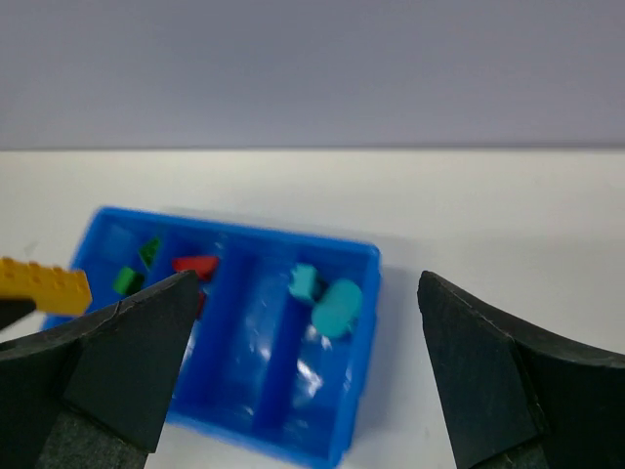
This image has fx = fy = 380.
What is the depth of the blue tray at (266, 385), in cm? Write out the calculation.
True size ≈ 19.7 cm
Edge pixels: (203, 432), (234, 225)
Size in pixels = √((234 − 203)² + (432 − 225)²) = 209 px
Depth = focal length × true size / size in pixels = 380 × 19.7 / 209 = 35.8 cm
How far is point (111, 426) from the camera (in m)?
0.091
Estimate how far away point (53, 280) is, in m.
0.279
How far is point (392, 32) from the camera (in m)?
0.346
